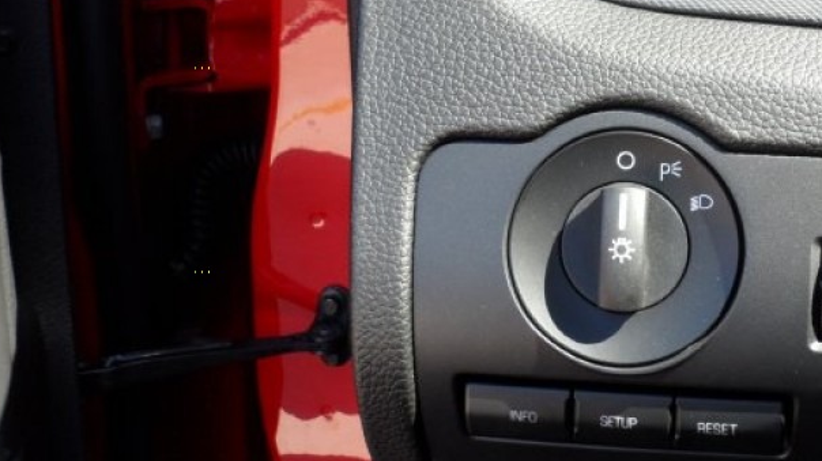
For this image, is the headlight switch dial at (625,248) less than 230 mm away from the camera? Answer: no
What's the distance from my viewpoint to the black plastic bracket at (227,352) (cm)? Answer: 62.2 cm
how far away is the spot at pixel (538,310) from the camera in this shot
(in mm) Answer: 507 mm
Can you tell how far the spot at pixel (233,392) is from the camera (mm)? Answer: 718 mm
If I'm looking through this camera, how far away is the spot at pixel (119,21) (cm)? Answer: 64.2 cm
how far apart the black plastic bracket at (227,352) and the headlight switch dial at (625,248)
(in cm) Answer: 18.5 cm
